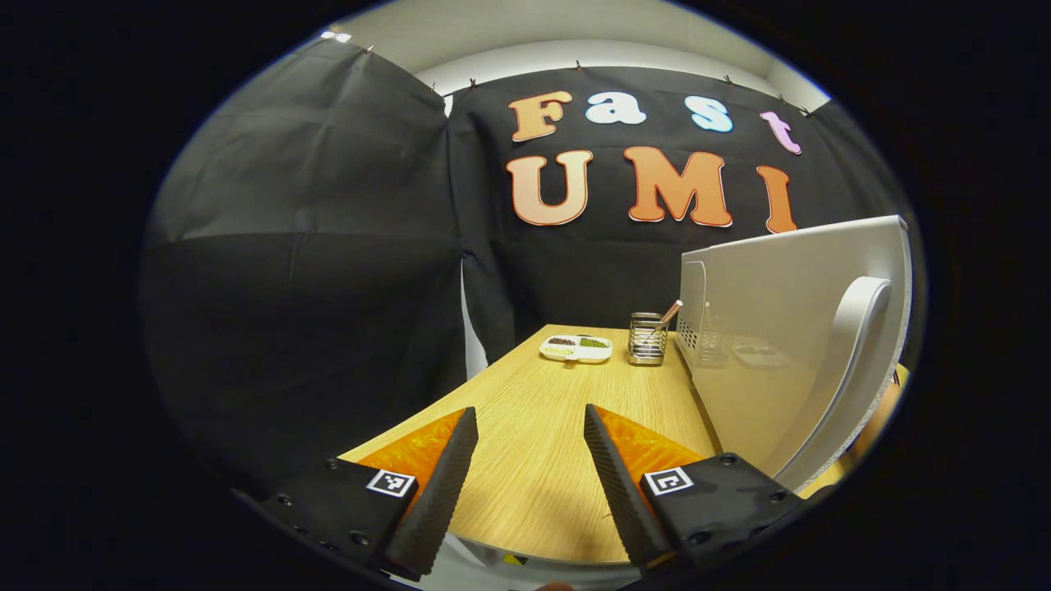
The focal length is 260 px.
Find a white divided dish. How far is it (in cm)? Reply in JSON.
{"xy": [576, 348], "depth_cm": 57.5}
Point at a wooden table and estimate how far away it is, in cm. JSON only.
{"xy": [542, 427], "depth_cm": 28.1}
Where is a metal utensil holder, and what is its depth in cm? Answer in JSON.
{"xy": [647, 338], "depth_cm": 50.4}
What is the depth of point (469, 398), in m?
0.348
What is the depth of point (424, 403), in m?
0.803
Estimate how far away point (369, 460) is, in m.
0.075
